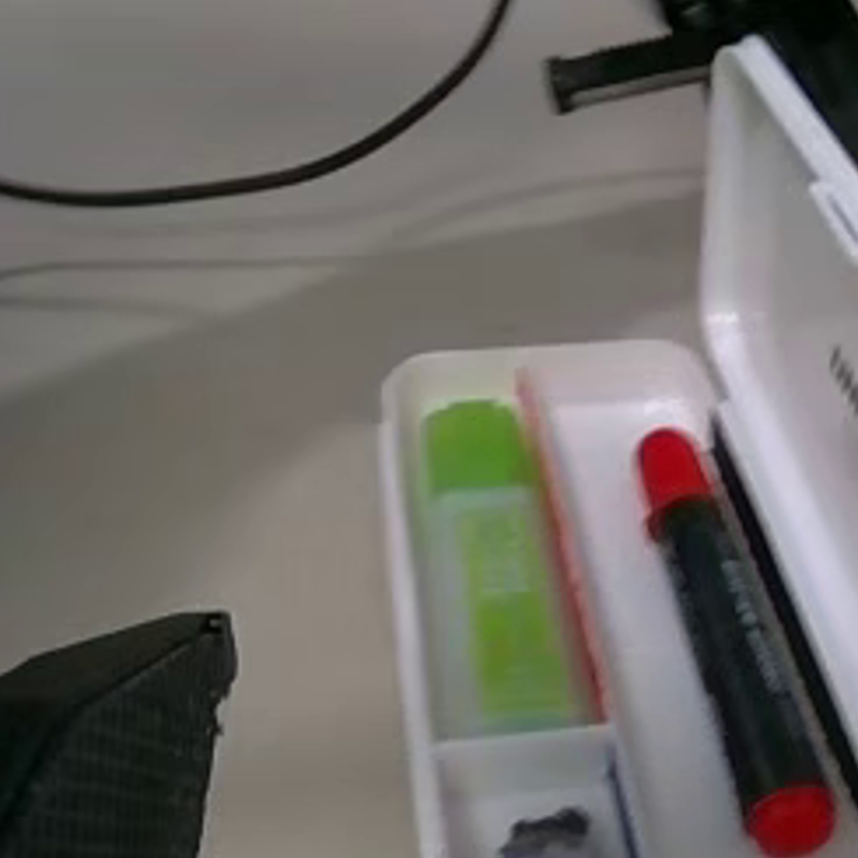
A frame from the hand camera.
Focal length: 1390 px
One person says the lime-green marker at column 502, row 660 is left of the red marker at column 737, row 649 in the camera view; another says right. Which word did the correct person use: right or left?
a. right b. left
b.
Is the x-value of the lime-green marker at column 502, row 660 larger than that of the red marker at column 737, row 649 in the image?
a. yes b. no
b.
